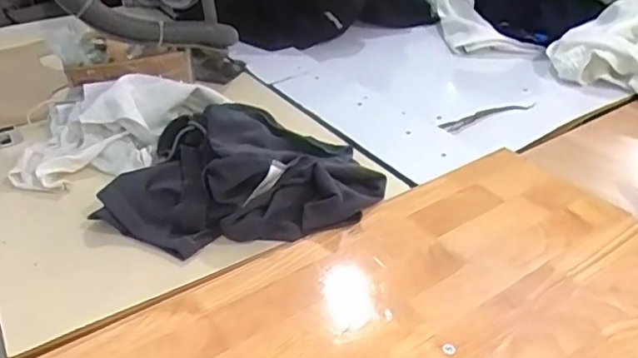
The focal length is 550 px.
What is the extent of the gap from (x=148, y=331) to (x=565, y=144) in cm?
73.3

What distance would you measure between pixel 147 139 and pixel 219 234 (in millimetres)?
280

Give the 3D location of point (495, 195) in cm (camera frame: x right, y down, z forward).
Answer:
(24.5, 2.3, 76.9)

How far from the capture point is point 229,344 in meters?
0.555

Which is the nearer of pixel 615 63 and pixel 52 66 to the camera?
pixel 615 63

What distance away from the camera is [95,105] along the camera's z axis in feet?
2.802

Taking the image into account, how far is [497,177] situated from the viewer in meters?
0.799

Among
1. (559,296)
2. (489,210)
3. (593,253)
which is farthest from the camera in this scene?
(489,210)

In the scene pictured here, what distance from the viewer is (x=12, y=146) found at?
2.854 ft

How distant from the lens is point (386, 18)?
1505 millimetres

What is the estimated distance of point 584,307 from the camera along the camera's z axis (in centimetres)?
59.2

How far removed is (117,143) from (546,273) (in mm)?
635

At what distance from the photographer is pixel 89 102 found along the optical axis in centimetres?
87.9

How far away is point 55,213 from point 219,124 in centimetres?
25.1

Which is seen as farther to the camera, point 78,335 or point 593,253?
point 593,253

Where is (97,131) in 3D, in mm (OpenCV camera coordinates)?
(-345, -75, 861)

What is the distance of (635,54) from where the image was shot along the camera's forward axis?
3.395 feet

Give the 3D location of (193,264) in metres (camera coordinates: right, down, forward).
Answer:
(-0.149, 0.101, 0.657)

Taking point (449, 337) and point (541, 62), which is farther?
point (541, 62)

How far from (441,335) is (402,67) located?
0.968 metres

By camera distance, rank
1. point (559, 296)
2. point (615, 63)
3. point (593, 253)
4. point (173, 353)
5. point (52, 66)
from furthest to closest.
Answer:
point (52, 66), point (615, 63), point (593, 253), point (559, 296), point (173, 353)

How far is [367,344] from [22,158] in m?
0.604

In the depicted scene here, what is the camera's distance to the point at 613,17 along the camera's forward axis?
119.6cm
